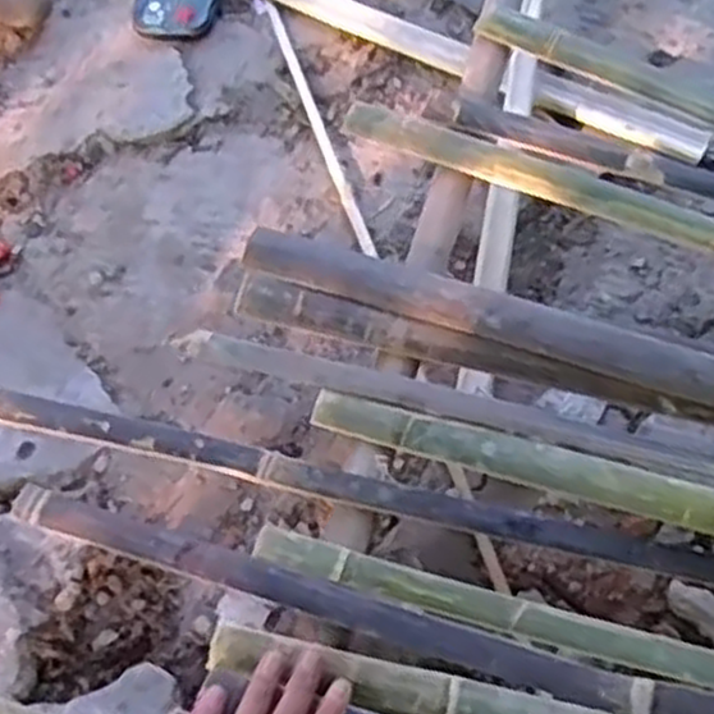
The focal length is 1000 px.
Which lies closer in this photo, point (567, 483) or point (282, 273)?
point (567, 483)

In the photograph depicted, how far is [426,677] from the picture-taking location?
2.006 ft

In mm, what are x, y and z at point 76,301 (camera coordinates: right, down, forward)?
(-240, -48, 884)

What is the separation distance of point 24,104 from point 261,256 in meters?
0.408

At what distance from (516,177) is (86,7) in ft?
1.812

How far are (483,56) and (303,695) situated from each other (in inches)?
20.96

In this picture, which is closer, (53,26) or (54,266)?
(54,266)

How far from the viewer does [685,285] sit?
812mm

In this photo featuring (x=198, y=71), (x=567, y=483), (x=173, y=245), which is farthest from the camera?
(x=198, y=71)

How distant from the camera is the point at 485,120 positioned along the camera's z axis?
2.619ft

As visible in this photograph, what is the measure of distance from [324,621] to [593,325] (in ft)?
0.881

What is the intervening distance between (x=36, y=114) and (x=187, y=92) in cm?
15.0

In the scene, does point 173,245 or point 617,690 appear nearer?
point 617,690

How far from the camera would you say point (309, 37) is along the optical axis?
40.06 inches

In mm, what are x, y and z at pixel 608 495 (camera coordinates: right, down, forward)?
(167, 92, 650)

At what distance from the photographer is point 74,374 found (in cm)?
83.6

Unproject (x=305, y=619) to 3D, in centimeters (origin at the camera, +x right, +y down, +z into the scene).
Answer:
(-3.3, 17.0, 64.9)

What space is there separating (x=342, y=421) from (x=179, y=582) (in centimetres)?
17.2

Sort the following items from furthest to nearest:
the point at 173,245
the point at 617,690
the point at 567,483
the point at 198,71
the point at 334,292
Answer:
the point at 198,71 → the point at 173,245 → the point at 334,292 → the point at 567,483 → the point at 617,690

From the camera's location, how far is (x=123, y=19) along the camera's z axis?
105.9 centimetres

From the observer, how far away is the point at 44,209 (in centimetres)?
94.7

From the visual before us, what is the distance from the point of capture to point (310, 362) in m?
0.713

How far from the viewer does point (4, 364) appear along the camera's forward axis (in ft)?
2.787
